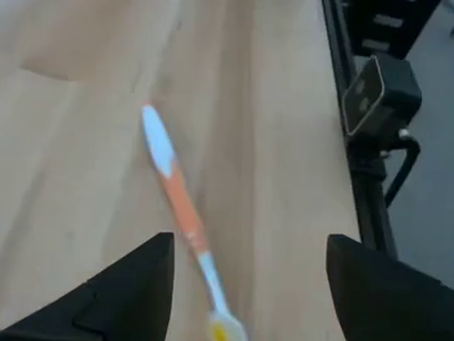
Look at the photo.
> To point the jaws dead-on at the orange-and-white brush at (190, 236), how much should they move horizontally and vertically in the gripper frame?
Go 0.9 inches left and 1.8 inches down.
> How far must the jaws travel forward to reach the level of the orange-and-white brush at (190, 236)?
Still 3.7 inches.
